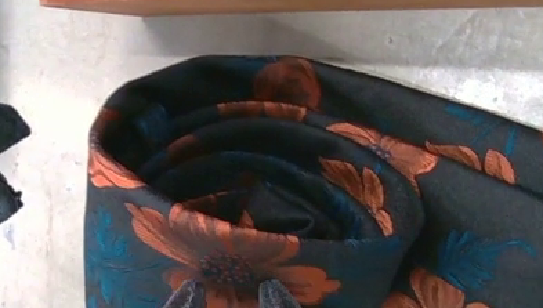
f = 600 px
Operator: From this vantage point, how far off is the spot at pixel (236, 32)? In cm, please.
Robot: Roughly 23.0 centimeters.
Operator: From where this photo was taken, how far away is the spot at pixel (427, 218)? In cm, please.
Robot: 17.3 centimeters or so.
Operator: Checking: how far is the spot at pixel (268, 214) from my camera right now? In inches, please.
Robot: It's about 7.0 inches away.
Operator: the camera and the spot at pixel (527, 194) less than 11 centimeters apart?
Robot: no
